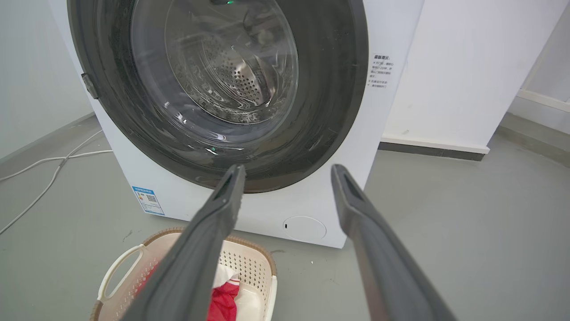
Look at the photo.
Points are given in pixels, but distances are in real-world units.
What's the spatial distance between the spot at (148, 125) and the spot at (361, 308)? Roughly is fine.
~24 in

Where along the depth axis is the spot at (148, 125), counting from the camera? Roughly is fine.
Depth: 17 in.

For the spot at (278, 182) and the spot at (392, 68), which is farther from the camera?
The spot at (278, 182) is the more distant one.

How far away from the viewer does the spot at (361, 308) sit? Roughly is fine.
Roughly 19 in from the viewpoint.

